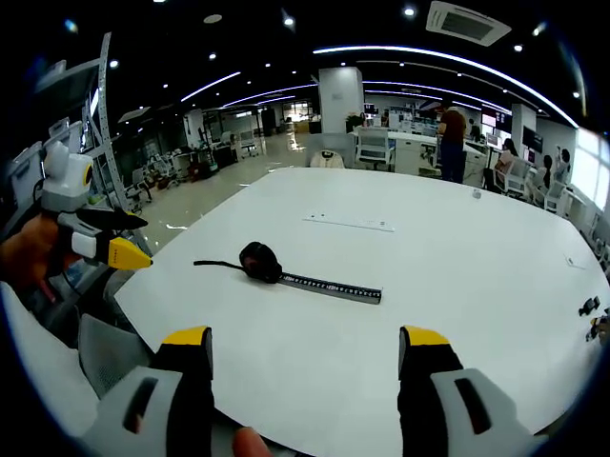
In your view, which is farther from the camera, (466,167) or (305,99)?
(305,99)

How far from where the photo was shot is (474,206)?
65.7 cm

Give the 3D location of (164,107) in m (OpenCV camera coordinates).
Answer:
(-4.161, -3.699, 3.812)

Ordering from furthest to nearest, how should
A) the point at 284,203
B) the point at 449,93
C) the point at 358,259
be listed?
the point at 449,93, the point at 284,203, the point at 358,259

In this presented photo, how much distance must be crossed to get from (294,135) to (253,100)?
72.74 inches

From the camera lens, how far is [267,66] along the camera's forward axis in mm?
3750

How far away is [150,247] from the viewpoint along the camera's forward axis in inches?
80.37

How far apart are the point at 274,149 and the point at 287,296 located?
5.41 meters

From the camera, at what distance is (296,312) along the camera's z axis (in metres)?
0.37

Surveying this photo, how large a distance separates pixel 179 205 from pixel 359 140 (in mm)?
3221

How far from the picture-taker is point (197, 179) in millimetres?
4242

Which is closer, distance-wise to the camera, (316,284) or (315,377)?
(315,377)

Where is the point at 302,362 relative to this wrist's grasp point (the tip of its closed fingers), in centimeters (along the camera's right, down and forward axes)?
(-1.4, 14.6, 15.7)

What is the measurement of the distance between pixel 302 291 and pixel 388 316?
182 mm

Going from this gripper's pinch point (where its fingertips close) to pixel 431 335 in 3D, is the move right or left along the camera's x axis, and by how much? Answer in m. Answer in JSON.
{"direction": "right", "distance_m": 0.062}

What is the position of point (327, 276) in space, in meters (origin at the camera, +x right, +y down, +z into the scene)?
(0.042, 0.092, 0.441)

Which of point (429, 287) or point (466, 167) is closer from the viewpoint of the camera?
point (429, 287)

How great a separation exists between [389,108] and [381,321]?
22.442ft

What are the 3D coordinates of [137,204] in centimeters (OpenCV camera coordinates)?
(-382.2, -69.1, 328.1)

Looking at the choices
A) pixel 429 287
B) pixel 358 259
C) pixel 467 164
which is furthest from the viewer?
pixel 467 164

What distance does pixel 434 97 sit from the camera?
4.41m

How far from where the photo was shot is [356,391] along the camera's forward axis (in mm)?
229

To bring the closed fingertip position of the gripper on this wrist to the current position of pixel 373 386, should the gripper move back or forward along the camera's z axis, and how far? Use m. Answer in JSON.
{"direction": "forward", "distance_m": 0.107}

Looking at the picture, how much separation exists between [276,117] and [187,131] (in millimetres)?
2713

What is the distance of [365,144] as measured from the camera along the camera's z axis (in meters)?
2.66

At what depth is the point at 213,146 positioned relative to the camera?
4.61 metres

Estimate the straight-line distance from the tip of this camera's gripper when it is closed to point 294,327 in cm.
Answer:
24.3
